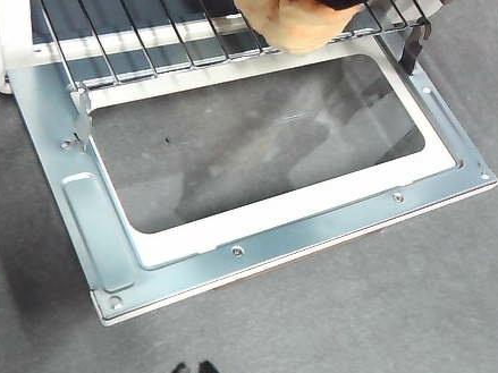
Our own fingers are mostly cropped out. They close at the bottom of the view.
Operator: What two moves in the plane normal to the approach direction would put the TCP in line with the bread at (296, 24)?
Robot: right 2.2 inches, up 3.6 inches
Operator: What's the range from the camera to the bread at (296, 24)?
Robot: 11.2 inches
